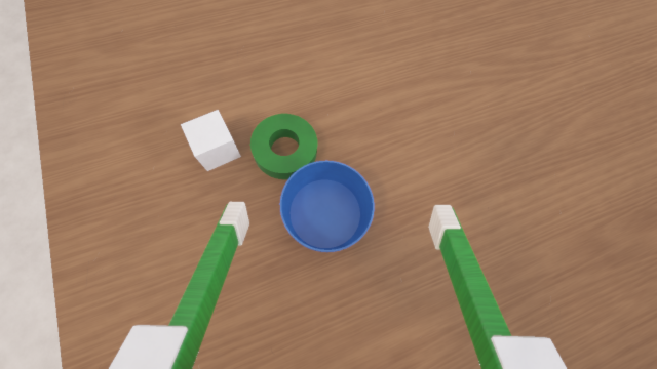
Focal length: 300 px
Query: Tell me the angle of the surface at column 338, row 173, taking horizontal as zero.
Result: 79°.
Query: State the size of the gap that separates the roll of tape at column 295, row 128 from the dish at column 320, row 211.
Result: 0.8 cm.
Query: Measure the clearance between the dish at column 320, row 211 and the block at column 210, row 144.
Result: 6.8 cm.
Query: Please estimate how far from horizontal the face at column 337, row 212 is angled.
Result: 0°.
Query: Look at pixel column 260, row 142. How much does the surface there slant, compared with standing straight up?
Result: 90°.
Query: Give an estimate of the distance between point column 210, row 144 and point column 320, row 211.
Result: 12.8 cm.
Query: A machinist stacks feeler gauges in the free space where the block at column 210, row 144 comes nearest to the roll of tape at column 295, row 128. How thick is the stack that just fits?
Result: 1.3 cm.
